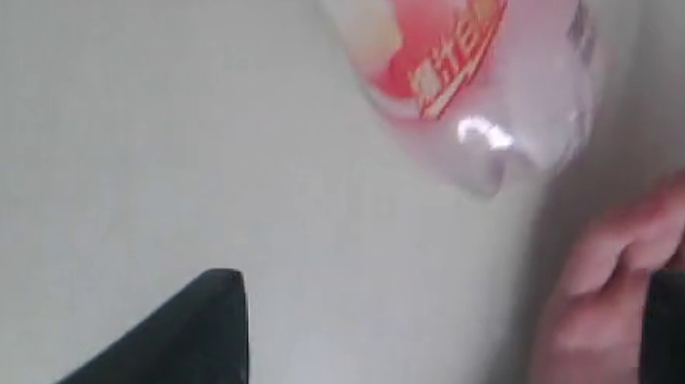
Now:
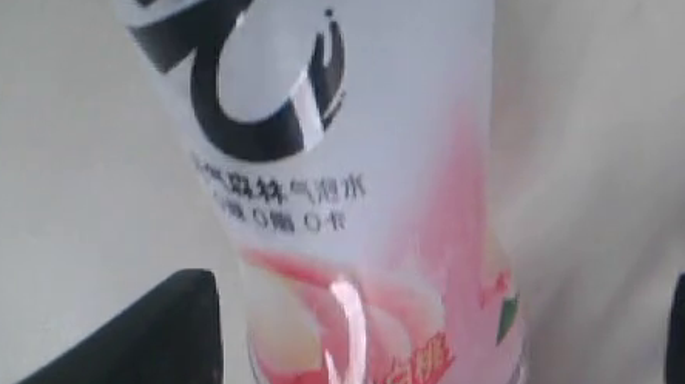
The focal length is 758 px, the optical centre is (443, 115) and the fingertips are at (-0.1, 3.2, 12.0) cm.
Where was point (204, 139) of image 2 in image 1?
out of view
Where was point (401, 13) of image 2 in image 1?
out of view
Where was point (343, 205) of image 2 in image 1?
out of view
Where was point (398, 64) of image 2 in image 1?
out of view
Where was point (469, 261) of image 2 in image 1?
out of view
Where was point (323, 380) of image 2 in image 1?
[408, 52]
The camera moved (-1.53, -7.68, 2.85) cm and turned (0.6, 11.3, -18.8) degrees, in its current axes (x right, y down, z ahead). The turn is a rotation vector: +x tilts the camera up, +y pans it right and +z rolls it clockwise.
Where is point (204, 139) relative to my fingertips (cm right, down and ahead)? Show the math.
Match in image 1: out of view, so can't triangulate
Depth ~ 12.3 cm
Right of the camera = (x - centre x) * depth / focal length = (204 - 443) * 12.3 / 758 = -3.9 cm
Down from the camera = (y - centre y) * depth / focal length = (139 - 115) * 12.3 / 758 = 0.4 cm
Offset = (right, down, depth) - fingertips = (-3.9, 0.4, 12.3) - (-0.1, 3.2, 12.0) = (-3.8, -2.8, 0.3) cm
Between the fingers? no
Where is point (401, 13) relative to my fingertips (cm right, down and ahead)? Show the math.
Match in image 1: out of view, so can't triangulate
Depth ~ 11.6 cm
Right of the camera = (x - centre x) * depth / focal length = (401 - 443) * 11.6 / 758 = -0.6 cm
Down from the camera = (y - centre y) * depth / focal length = (13 - 115) * 11.6 / 758 = -1.6 cm
Offset = (right, down, depth) - fingertips = (-0.6, -1.6, 11.6) - (-0.1, 3.2, 12.0) = (-0.5, -4.8, -0.4) cm
Between the fingers? no
